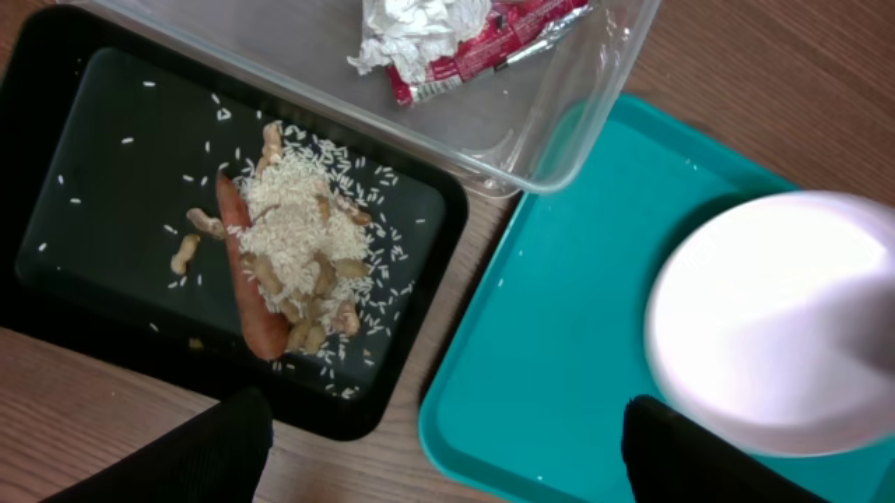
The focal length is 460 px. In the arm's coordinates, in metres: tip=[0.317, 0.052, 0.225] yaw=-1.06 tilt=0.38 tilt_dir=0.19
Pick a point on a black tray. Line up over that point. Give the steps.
Black tray: pixel (86, 287)
Going straight down, the gripper lands at: (405, 270)
Gap right in the picture: about -0.214 m
Gap up in the picture: about -0.011 m
Picture right, in the arm's axes = (cos(yaw), sin(yaw)) = (cos(-1.06), sin(-1.06)) = (0.489, -0.872)
Picture up, in the arm's axes = (-sin(yaw), cos(yaw)) = (0.872, 0.489)
Move = gap right * picture right + gap up * picture up = -0.214 * (0.489, -0.872) + (-0.011) * (0.872, 0.489) = (-0.114, 0.181) m
Target = tip + move = (0.317, 0.052) + (-0.114, 0.181) = (0.203, 0.233) m
Distance to move = sqrt((-0.114)^2 + 0.181^2) = 0.214 m
Lined up before the move (within 0.02 m)? 0.214 >= 0.02, so no
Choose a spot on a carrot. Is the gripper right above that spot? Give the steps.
Carrot: pixel (266, 326)
Going straight down, the gripper lands at: (405, 270)
Gap right in the picture: about -0.091 m
Gap up in the picture: about -0.033 m
Picture right, in the arm's axes = (cos(yaw), sin(yaw)) = (cos(-1.06), sin(-1.06)) = (0.489, -0.872)
Picture up, in the arm's axes = (-sin(yaw), cos(yaw)) = (0.872, 0.489)
Move = gap right * picture right + gap up * picture up = -0.091 * (0.489, -0.872) + (-0.033) * (0.872, 0.489) = (-0.073, 0.063) m
Target = tip + move = (0.317, 0.052) + (-0.073, 0.063) = (0.244, 0.115) m
Distance to move = sqrt((-0.073)^2 + 0.063^2) = 0.096 m
Lined up (within 0.02 m)? 0.096 >= 0.02, so no
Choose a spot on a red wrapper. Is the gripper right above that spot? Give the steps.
Red wrapper: pixel (518, 20)
Going straight down, the gripper lands at: (405, 270)
Gap right in the picture: about 0.069 m
Gap up in the picture: about 0.163 m
Picture right, in the arm's axes = (cos(yaw), sin(yaw)) = (cos(-1.06), sin(-1.06)) = (0.489, -0.872)
Picture up, in the arm's axes = (-sin(yaw), cos(yaw)) = (0.872, 0.489)
Move = gap right * picture right + gap up * picture up = 0.069 * (0.489, -0.872) + 0.163 * (0.872, 0.489) = (0.176, 0.020) m
Target = tip + move = (0.317, 0.052) + (0.176, 0.020) = (0.493, 0.072) m
Distance to move = sqrt(0.176^2 + 0.020^2) = 0.177 m
Lined up (within 0.02 m)? 0.177 >= 0.02, so no
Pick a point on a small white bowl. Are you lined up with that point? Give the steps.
Small white bowl: pixel (772, 306)
Going straight down, the gripper lands at: (405, 270)
Gap right in the picture: about 0.280 m
Gap up in the picture: about -0.028 m
Picture right, in the arm's axes = (cos(yaw), sin(yaw)) = (cos(-1.06), sin(-1.06)) = (0.489, -0.872)
Picture up, in the arm's axes = (-sin(yaw), cos(yaw)) = (0.872, 0.489)
Move = gap right * picture right + gap up * picture up = 0.280 * (0.489, -0.872) + (-0.028) * (0.872, 0.489) = (0.113, -0.258) m
Target = tip + move = (0.317, 0.052) + (0.113, -0.258) = (0.430, -0.206) m
Distance to move = sqrt(0.113^2 + (-0.258)^2) = 0.282 m
Lined up (within 0.02 m)? 0.282 >= 0.02, so no
